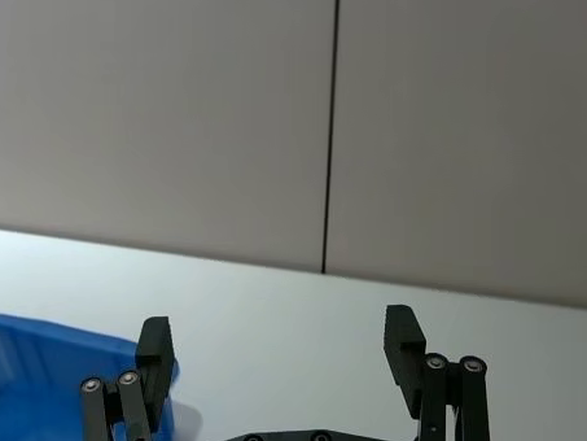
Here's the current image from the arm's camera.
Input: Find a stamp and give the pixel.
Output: Can't see any stamp.
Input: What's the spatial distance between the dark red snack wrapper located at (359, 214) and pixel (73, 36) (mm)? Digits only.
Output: Not found.
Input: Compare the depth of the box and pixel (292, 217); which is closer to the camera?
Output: box
